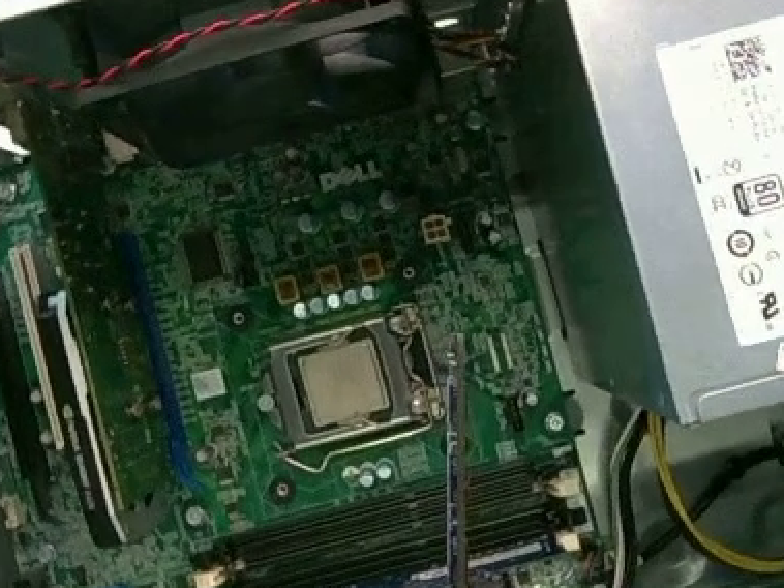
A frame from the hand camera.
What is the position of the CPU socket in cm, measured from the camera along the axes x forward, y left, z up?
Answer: (34.2, 2.2, -3.7)
